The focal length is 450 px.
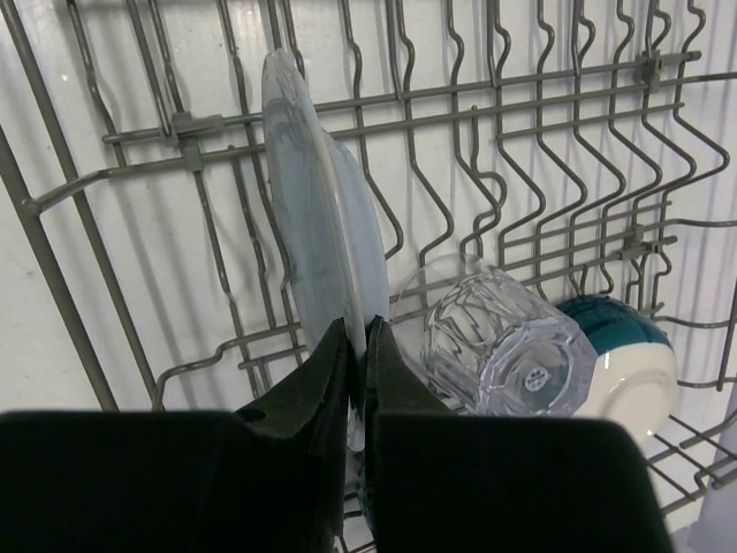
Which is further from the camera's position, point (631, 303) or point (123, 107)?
point (631, 303)

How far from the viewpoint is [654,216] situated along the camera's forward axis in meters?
0.339

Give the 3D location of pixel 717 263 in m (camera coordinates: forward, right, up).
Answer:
(0.386, 0.293, 0.009)

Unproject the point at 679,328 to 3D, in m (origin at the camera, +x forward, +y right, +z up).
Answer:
(0.394, 0.266, -0.048)

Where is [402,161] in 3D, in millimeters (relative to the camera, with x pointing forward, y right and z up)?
(259, 15, 64)

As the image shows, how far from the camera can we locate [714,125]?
0.334 metres

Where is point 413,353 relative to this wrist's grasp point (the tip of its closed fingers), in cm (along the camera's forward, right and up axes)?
(13.0, 2.8, -3.0)

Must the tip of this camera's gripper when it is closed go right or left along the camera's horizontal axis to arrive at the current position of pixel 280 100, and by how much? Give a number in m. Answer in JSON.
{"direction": "left", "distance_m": 0.029}

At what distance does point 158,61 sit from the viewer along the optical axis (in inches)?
8.00

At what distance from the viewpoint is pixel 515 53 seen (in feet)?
0.856

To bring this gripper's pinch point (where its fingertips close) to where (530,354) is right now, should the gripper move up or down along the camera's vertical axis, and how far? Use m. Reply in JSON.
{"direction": "down", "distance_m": 0.019}

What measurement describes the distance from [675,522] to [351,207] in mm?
586

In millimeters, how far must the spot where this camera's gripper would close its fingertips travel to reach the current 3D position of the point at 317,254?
37

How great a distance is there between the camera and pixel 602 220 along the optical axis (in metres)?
0.321

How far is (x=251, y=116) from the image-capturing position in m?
0.220

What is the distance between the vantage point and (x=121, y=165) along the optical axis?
209 mm

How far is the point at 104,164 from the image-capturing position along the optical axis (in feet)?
0.683

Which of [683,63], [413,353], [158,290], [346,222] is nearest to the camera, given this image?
[346,222]

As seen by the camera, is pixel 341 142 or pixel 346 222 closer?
pixel 346 222

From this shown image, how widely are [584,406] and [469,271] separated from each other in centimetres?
10.9

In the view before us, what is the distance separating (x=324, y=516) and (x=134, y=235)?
0.197 m

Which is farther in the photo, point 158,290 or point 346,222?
point 158,290

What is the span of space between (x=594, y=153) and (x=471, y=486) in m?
0.316

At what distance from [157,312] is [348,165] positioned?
15.2cm

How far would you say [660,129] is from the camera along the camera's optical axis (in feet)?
1.034

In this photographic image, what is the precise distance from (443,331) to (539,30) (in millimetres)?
183

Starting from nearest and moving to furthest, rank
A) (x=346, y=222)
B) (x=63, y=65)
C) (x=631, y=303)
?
(x=346, y=222) → (x=63, y=65) → (x=631, y=303)
